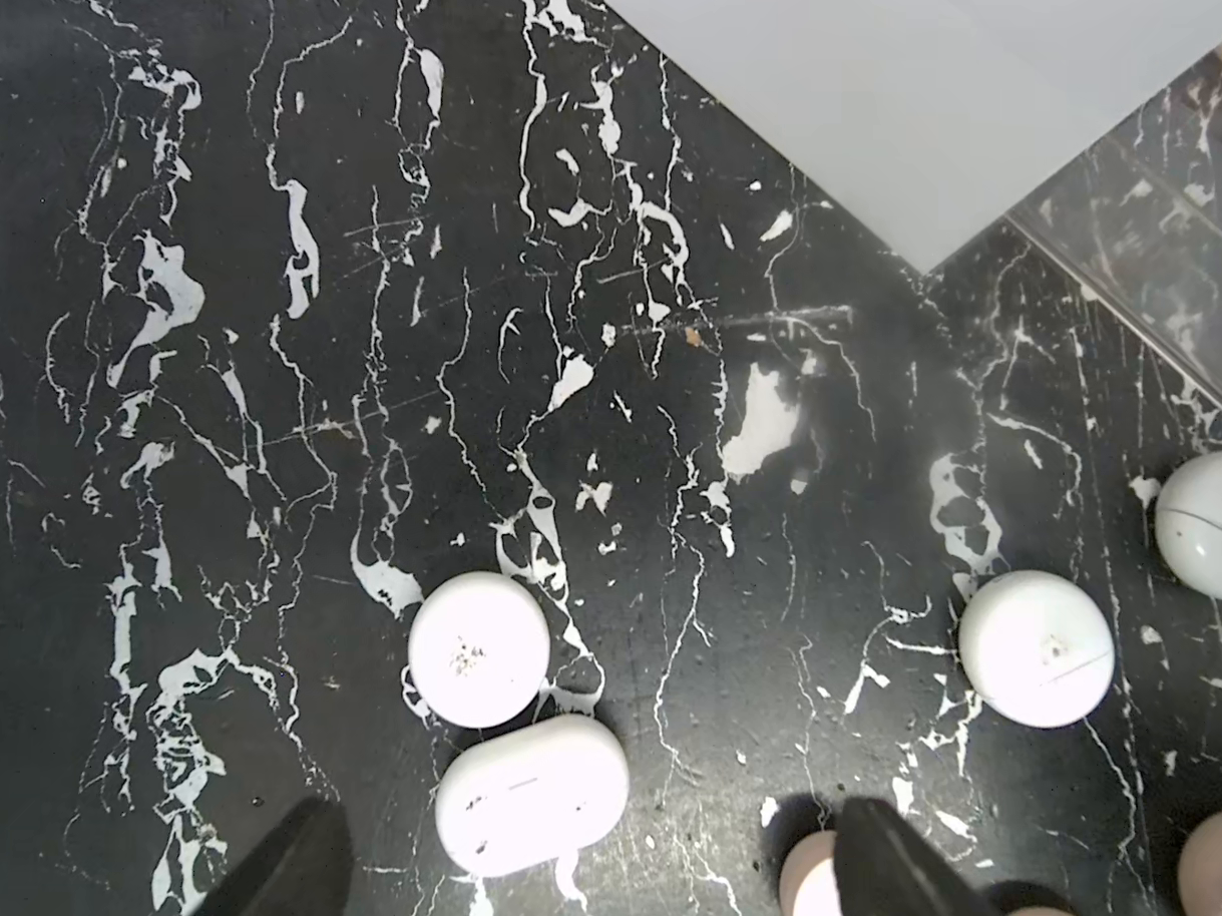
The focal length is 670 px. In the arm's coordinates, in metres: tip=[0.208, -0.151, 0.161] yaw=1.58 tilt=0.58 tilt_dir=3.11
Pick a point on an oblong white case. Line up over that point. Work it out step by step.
Oblong white case: at (531, 793)
Spot straight below the gripper: (587, 651)
Offset right in the picture ≈ -0.019 m
Offset up in the picture ≈ -0.039 m
Picture right, in the arm's axes = (cos(yaw), sin(yaw)) = (cos(1.58), sin(1.58)) = (-0.009, 1.000)
Picture up, in the arm's axes = (-sin(yaw), cos(yaw)) = (-1.000, -0.009)
Move = offset right · picture right + offset up · picture up = -0.019 · (-0.009, 1.000) + (-0.039) · (-1.000, -0.009) = (0.039, -0.019) m
New position = tip + move = (0.208, -0.151) + (0.039, -0.019) = (0.247, -0.170) m
Distance to move = √(0.039² + (-0.019)²) = 0.043 m
Lined up before moving (within 0.02 m)? 0.043 ≥ 0.02, so no
